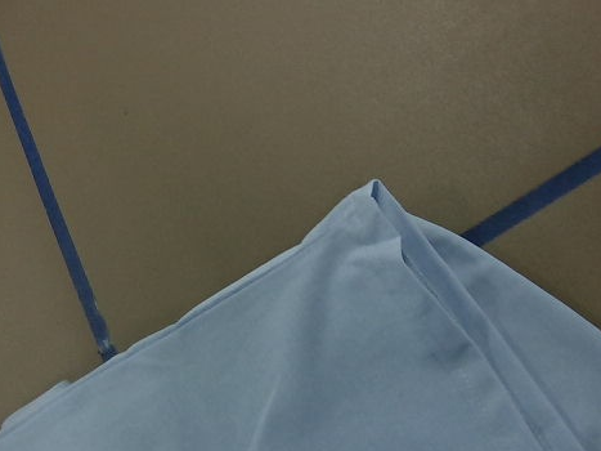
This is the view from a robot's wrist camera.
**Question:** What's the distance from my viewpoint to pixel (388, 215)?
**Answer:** 290mm.

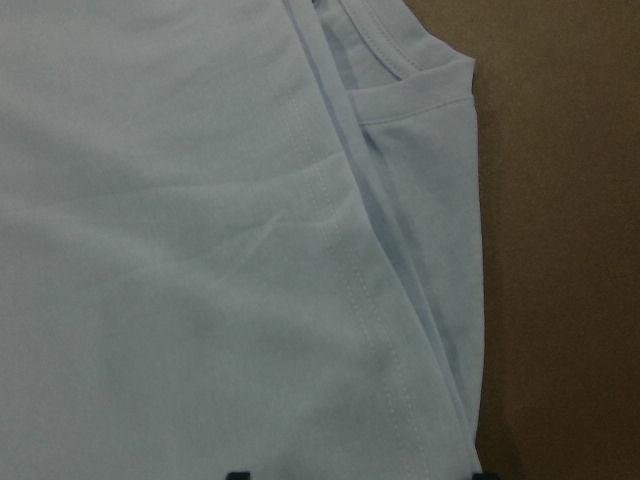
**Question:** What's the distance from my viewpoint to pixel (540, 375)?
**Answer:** 159mm.

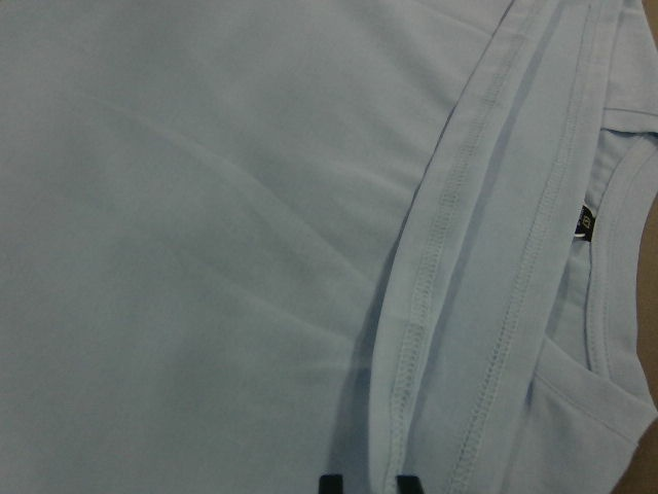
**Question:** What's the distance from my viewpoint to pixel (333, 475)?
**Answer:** 180mm.

